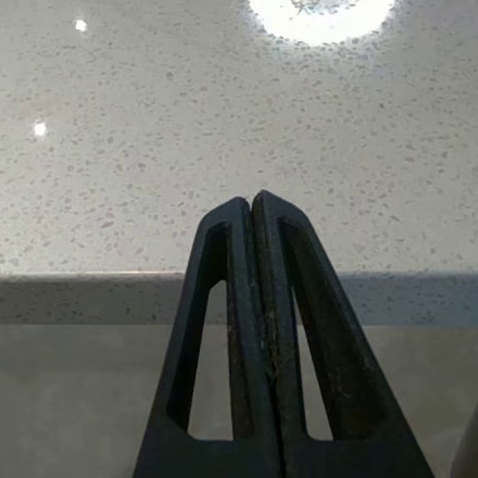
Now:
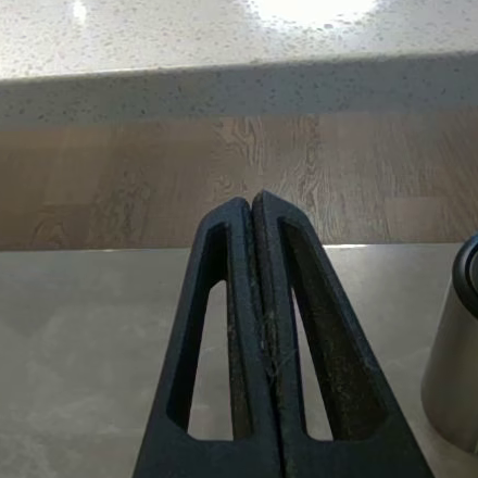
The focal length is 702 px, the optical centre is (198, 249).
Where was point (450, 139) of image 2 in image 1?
out of view
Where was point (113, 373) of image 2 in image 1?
[113, 451]
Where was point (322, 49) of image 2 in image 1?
[398, 254]
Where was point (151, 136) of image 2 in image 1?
hidden
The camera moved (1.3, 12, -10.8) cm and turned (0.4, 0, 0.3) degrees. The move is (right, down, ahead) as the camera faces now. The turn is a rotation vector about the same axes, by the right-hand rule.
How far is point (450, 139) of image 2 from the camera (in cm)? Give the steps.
Match in image 1: out of view, so can't triangulate
Estimated depth ≈ 154.2 cm
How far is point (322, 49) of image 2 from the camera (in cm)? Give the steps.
Match in image 1: (398, 254)
Lens distortion: small
Corrected for the turn = (398, 254) rotated by (-0.4, 0, -0.3) degrees = (398, 258)
Parallax in y = 258 - 49 = 209 px
Pixels from centre = 258 - 249 = 9 px
Depth = (focal length * move down - pixels from centre * move ahead) / parallax = (702 * 12 - 9 * (-10.8)) / 209 = (8424 - (-97.2)) / 209 = 8521.2 / 209 = 40.8 cm
